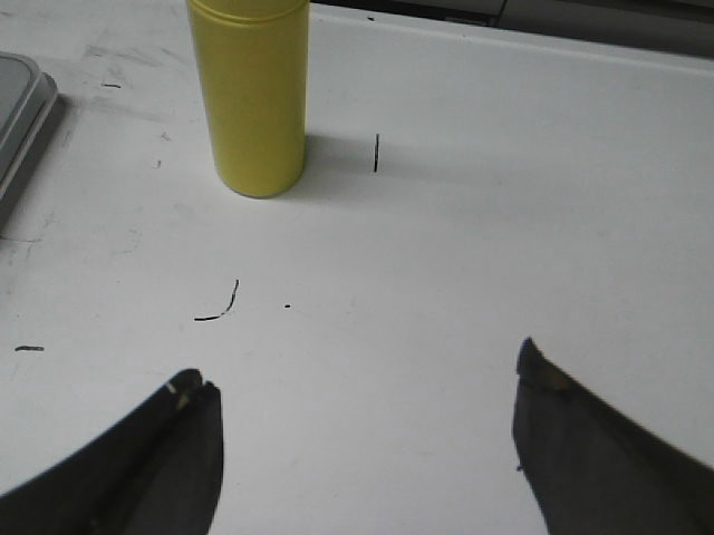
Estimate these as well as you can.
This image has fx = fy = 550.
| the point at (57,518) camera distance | 2.5 inches |
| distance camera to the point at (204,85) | 12.1 inches |
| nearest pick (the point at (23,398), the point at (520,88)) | The point at (23,398) |
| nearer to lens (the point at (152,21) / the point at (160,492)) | The point at (160,492) |
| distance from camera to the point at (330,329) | 13.7 inches |
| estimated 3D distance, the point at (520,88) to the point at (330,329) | 11.1 inches |
